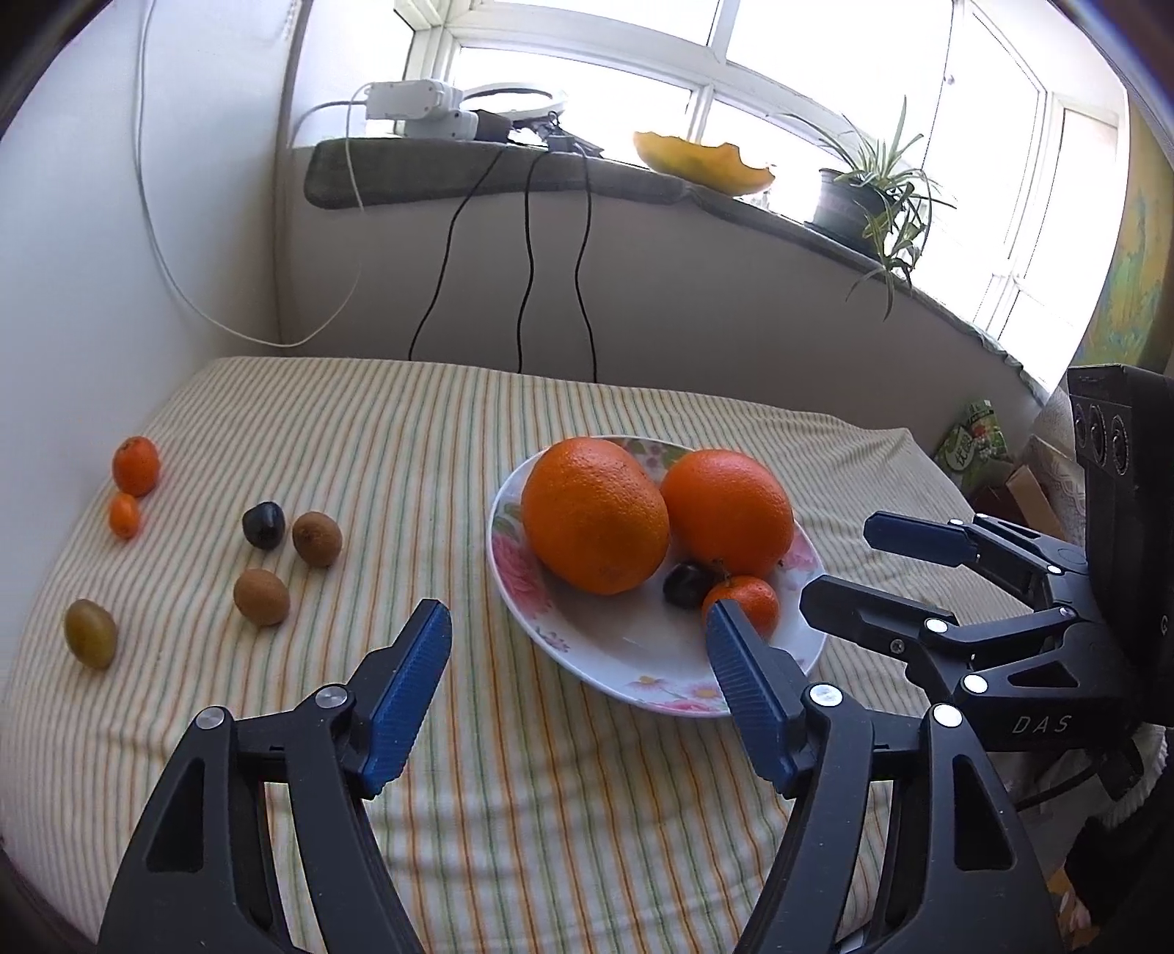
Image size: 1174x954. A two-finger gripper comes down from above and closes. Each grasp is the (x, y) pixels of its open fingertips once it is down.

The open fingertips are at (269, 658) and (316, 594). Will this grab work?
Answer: No

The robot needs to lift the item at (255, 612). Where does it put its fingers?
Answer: [[225, 630], [305, 580]]

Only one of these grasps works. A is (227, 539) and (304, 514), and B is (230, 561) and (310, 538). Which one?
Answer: A

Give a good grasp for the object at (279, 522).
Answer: [[227, 572], [308, 500]]

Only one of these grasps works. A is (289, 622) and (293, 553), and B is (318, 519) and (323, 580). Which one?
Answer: B

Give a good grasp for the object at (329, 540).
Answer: [[282, 550], [357, 547]]

